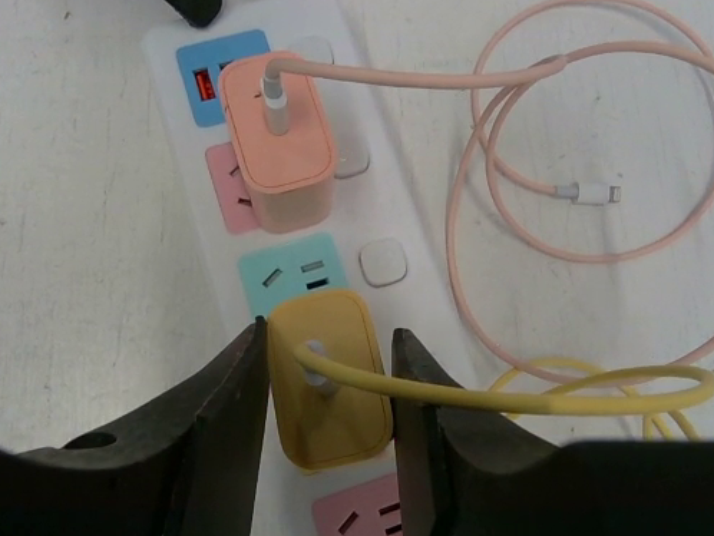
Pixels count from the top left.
Operator: What's the distance from my viewpoint to point x=212, y=16?
Robot: ~209 millimetres
Operator: Need to know the nearer one: point x=643, y=93 or point x=270, y=238.
Robot: point x=270, y=238
Operator: how far is it point x=212, y=16 to point x=311, y=25
Robot: ~44 millimetres
